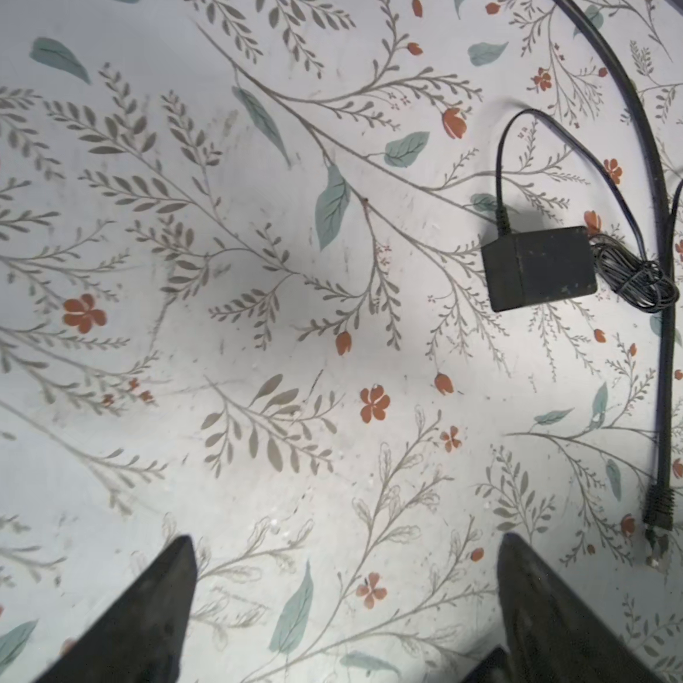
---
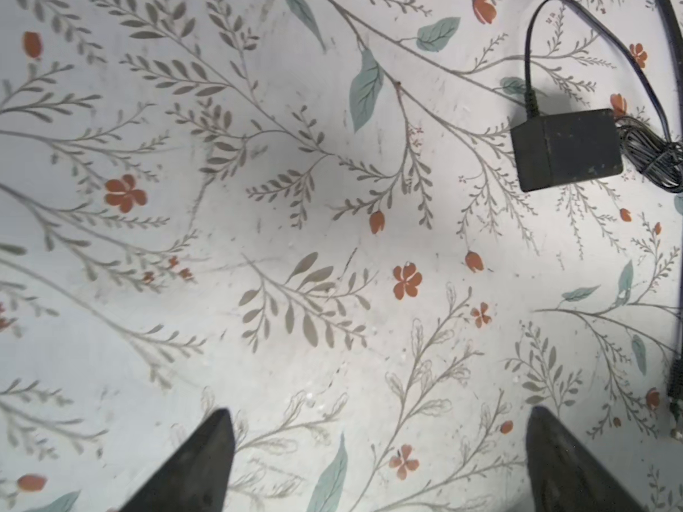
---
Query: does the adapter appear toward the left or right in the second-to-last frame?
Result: right
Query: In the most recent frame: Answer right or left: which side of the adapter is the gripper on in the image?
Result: left
